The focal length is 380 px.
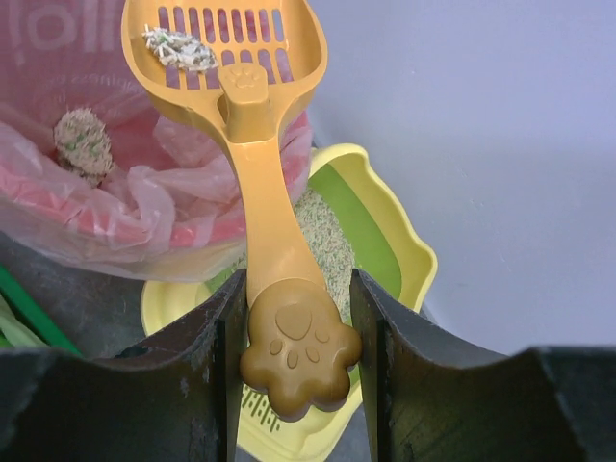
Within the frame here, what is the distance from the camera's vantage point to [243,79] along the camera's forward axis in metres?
0.15

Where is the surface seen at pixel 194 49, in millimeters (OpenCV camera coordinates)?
(-63, -102, 210)

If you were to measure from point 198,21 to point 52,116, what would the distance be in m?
0.23

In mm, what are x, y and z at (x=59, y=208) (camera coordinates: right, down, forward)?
(-120, -11, 181)

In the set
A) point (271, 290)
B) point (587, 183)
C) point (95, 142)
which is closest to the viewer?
point (271, 290)

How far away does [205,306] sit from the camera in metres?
0.10

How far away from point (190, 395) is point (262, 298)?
0.05m

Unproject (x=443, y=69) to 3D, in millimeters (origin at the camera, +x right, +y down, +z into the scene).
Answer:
(192, -226, 522)

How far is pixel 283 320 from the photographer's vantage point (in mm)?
115

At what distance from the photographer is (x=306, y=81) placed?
18.1 centimetres

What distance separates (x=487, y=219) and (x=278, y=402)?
1.923 feet

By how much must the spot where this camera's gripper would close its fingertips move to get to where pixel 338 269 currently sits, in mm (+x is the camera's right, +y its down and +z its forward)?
(53, 41, 446)

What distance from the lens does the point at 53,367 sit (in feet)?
0.12

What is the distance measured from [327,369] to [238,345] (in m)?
0.03

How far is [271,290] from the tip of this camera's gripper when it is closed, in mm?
29

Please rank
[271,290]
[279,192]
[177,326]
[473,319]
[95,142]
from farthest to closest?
[473,319] → [95,142] → [279,192] → [271,290] → [177,326]

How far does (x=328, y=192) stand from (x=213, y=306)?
0.48 meters

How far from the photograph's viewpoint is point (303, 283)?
0.12 meters

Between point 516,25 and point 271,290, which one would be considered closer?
point 271,290

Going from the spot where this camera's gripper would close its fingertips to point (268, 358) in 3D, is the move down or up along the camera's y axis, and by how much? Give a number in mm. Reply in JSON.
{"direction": "down", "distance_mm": 19}

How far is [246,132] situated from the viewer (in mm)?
155

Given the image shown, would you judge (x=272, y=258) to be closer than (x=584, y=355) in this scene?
No

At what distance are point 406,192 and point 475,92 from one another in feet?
0.65

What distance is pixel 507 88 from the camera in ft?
1.61

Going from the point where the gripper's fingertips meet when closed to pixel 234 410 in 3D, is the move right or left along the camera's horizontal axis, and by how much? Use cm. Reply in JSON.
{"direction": "left", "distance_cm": 1.9}

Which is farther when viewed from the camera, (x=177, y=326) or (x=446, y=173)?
(x=446, y=173)

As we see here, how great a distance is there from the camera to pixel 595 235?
0.53m
